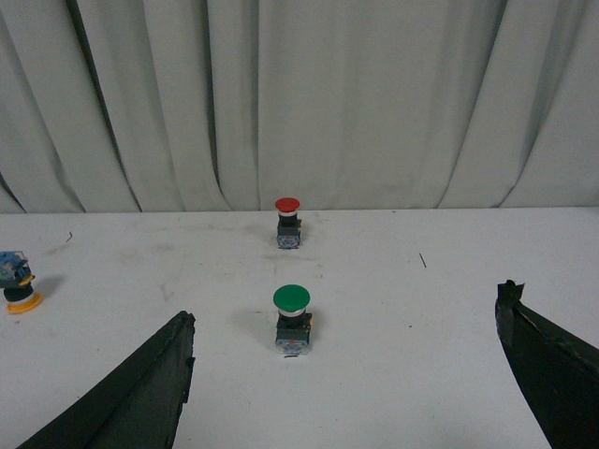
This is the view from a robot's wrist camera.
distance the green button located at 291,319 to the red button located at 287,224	21.6 cm
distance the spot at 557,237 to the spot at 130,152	73.0 cm
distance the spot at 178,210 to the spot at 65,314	28.4 cm
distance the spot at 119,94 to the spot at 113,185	17.6 cm
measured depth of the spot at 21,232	65.4 cm
